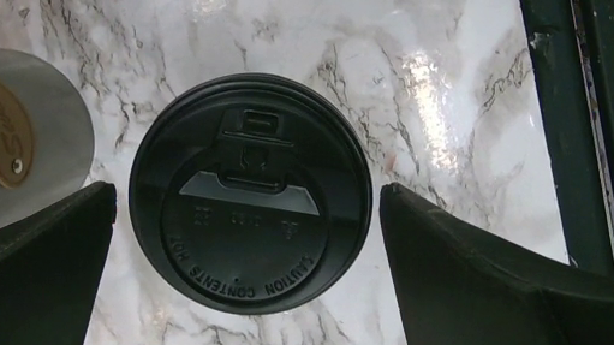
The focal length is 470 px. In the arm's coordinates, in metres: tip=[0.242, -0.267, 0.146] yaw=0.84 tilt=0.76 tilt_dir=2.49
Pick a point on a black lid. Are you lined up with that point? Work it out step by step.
Black lid: pixel (251, 189)
Where the gripper would land, going straight down: (250, 186)
Offset right in the image ≈ 0.001 m
Offset up in the image ≈ -0.001 m
Image right, in the arm's axes = (cos(yaw), sin(yaw)) = (cos(0.84), sin(0.84)) = (0.667, 0.745)
Image up, in the arm's axes = (-sin(yaw), cos(yaw)) = (-0.745, 0.667)
Move = offset right · image right + offset up · image up = 0.001 · (0.667, 0.745) + (-0.001) · (-0.745, 0.667) = (0.001, 0.000) m
Target = tip + move = (0.242, -0.267) + (0.001, 0.000) = (0.243, -0.267) m
Distance to move = √(0.001² + 0.000²) = 0.001 m
Lined up (within 0.02 m)? 0.001 < 0.02, so yes
